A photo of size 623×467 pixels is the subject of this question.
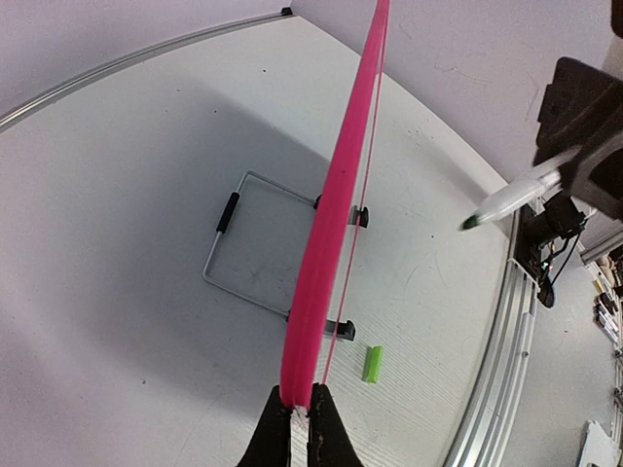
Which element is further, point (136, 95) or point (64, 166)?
point (136, 95)

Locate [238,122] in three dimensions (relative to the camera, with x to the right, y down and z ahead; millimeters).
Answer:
(-94, -154, 461)

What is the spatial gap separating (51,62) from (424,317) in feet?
2.14

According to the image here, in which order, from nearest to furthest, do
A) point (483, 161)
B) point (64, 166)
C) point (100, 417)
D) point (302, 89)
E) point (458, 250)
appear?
point (100, 417) → point (64, 166) → point (458, 250) → point (302, 89) → point (483, 161)

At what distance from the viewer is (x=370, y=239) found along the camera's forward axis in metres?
0.44

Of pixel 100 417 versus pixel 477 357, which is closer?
pixel 100 417

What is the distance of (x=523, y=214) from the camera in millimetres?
616

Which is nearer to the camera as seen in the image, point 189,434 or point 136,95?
point 189,434

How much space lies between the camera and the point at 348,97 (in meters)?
0.60

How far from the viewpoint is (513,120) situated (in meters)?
0.62

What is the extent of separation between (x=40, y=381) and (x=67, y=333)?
0.06m

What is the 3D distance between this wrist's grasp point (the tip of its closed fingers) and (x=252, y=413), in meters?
0.23

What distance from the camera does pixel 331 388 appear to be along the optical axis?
0.32 meters

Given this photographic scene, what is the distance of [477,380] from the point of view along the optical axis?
0.38 metres

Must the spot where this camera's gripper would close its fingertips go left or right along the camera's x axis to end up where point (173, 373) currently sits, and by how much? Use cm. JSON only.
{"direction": "left", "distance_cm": 12.0}

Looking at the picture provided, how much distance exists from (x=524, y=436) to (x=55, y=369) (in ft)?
1.98

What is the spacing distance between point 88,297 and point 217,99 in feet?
1.11

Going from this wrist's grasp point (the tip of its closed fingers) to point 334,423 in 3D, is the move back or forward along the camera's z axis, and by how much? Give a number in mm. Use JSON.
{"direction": "back", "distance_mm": 23}

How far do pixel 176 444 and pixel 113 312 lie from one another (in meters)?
0.14

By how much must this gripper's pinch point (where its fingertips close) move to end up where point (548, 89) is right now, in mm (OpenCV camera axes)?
(141, -131, 49)

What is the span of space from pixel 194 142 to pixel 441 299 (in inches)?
15.75

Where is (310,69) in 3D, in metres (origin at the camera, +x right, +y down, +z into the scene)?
(0.013, -0.314, 0.608)

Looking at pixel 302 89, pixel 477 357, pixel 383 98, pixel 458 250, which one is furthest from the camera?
pixel 383 98

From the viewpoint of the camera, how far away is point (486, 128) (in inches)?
26.67

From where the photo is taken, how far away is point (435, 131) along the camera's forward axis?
0.67 meters

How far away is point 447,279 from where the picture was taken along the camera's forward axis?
454 millimetres

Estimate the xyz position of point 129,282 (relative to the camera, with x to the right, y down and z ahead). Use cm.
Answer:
(-17.2, 5.5, 29.6)
